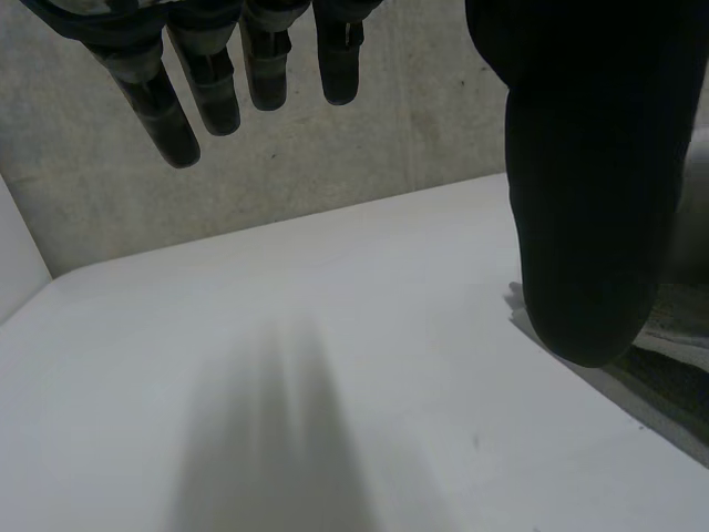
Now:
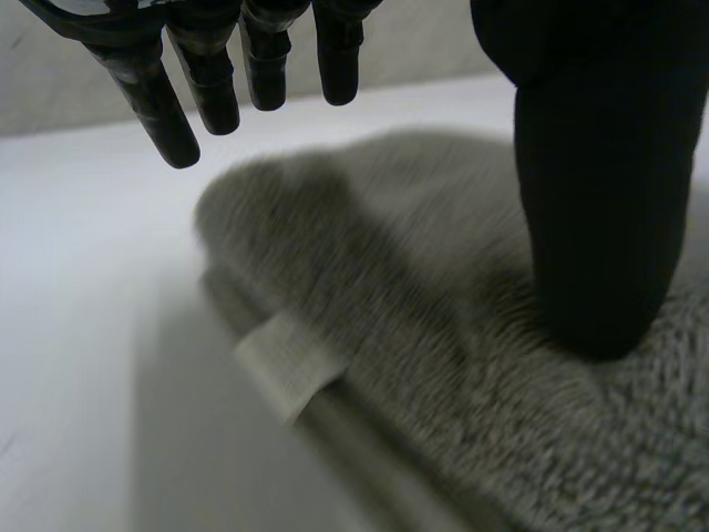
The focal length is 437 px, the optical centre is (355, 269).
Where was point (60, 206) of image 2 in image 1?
[328, 278]
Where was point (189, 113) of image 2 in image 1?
[389, 197]
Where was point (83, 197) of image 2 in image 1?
[342, 270]
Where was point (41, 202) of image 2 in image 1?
[312, 275]
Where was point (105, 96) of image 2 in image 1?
[327, 189]
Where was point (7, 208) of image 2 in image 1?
[291, 281]
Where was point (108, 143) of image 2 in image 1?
[336, 226]
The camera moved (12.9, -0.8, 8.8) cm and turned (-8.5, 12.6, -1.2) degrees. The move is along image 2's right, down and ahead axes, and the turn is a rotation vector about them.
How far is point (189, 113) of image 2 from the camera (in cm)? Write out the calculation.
Match in image 1: (389, 197)
Lens distortion: small
Corrected for the turn = (389, 197) rotated by (8.5, -12.6, 1.2) degrees = (294, 127)
Disparity in x = 294 − 189 = 105 px
Pixels from centre = 294 − 355 = -61 px
Depth = (focal length × move right − pixels from centre × move ahead) / disparity = (437 × 12.9 − (-61) × 8.8) / 105 = (5637.3 − (-536.8)) / 105 = 6174.1 / 105 = 58.8 cm
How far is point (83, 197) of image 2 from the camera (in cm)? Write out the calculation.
Match in image 1: (342, 270)
Lens distortion: small
Corrected for the turn = (342, 270) rotated by (8.5, -12.6, 1.2) degrees = (243, 202)
Disparity in x = 243 − 83 = 160 px
Pixels from centre = 243 − 355 = -112 px
Depth = (focal length × move right − pixels from centre × move ahead) / disparity = (437 × 12.9 − (-112) × 8.8) / 160 = (5637.3 − (-985.6)) / 160 = 6622.9 / 160 = 41.4 cm
